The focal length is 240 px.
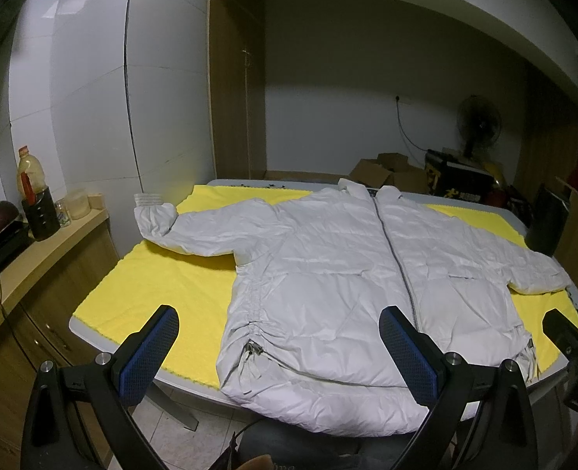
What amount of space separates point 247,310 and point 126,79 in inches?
26.40

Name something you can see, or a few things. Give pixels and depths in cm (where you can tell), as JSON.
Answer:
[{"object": "yellow cloth", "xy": [159, 287], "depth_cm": 43.9}, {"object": "bottle", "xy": [28, 174]}, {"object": "white puffer jacket", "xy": [342, 280], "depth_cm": 39.1}, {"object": "counter", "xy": [44, 256]}]

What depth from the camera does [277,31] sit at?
1661 millimetres

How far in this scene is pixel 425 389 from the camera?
63 mm

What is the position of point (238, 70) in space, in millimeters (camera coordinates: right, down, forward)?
(-313, -1055, 1264)

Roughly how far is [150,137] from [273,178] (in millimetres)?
1682

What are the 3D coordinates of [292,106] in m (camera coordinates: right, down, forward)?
(0.038, -1.210, 2.044)

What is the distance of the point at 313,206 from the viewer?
678 millimetres

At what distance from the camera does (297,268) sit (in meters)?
0.426

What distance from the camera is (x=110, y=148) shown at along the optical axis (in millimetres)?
555

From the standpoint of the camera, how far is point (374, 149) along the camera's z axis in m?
2.084

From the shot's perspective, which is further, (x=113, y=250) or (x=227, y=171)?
(x=227, y=171)

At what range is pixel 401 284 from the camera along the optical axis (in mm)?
391

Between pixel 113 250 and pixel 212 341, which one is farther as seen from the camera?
pixel 113 250

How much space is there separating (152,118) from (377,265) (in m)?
0.750

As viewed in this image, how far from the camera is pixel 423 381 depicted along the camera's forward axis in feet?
0.215

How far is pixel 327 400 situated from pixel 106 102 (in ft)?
2.818

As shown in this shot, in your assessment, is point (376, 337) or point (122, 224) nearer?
point (376, 337)
